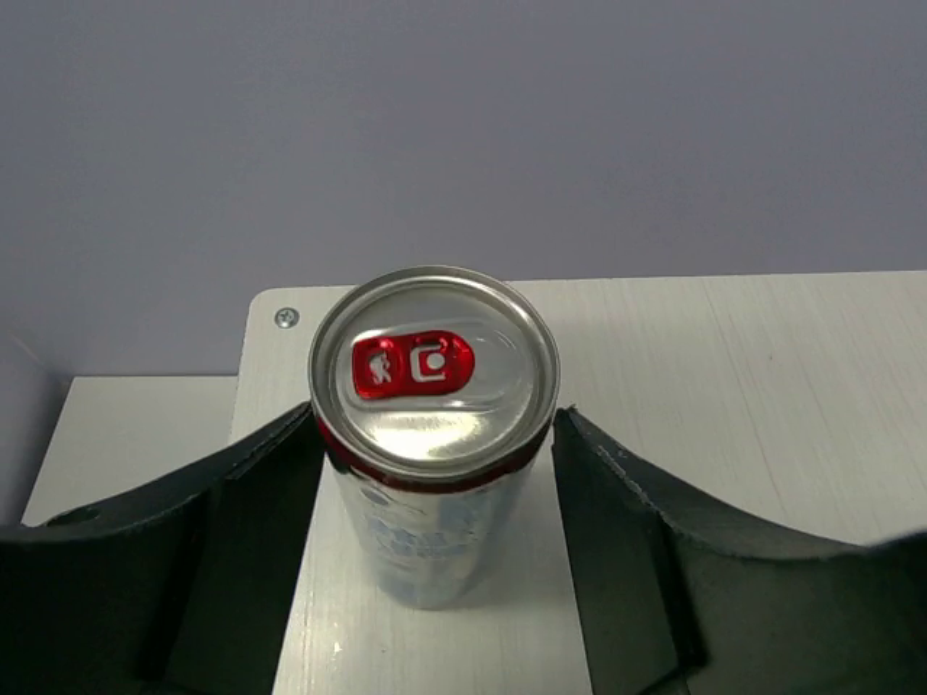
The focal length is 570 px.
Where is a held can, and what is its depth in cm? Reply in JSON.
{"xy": [435, 384], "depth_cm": 11.7}
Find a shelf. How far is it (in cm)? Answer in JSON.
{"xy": [724, 377], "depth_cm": 27.4}
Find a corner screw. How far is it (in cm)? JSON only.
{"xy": [287, 317], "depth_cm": 28.5}
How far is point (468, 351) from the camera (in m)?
0.12
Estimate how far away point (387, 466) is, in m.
0.11
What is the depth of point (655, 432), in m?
0.26
